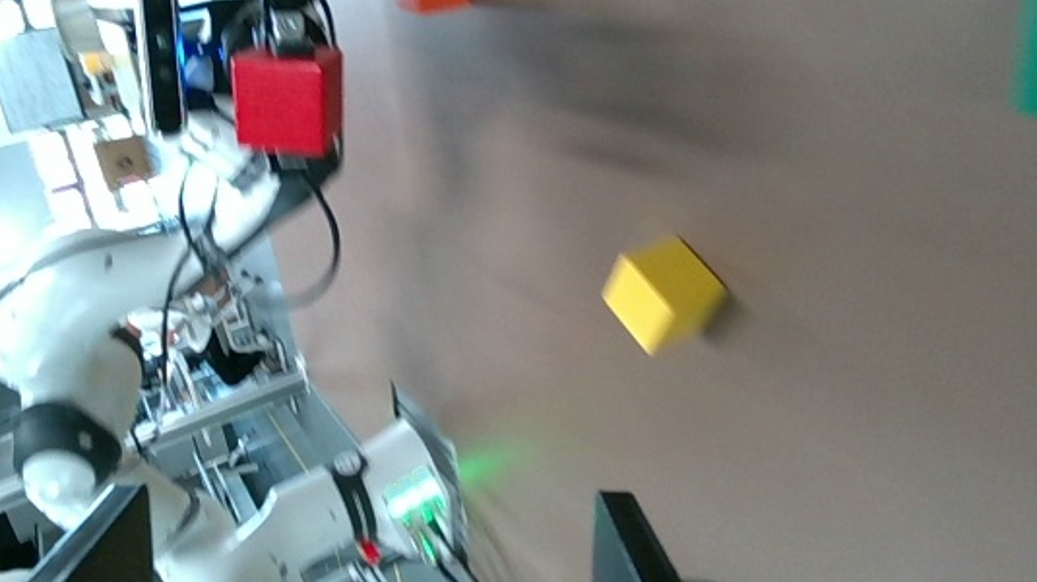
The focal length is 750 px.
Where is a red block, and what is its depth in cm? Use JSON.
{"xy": [289, 97], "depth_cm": 47.9}
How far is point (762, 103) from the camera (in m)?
0.419
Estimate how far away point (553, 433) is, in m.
0.747
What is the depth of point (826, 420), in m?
0.446
